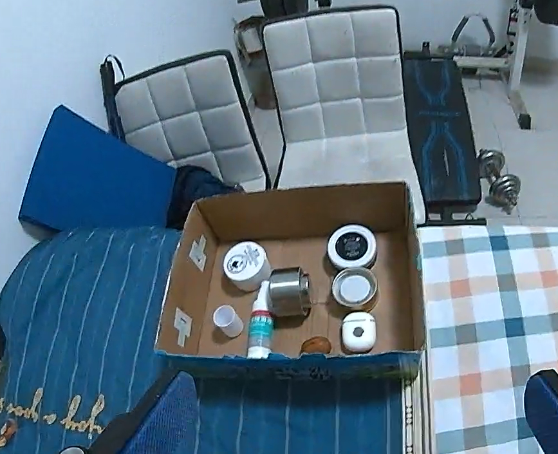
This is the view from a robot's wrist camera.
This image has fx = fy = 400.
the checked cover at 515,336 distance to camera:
18.0 in
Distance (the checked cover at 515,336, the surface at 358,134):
34.8 in
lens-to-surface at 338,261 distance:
22.4 in
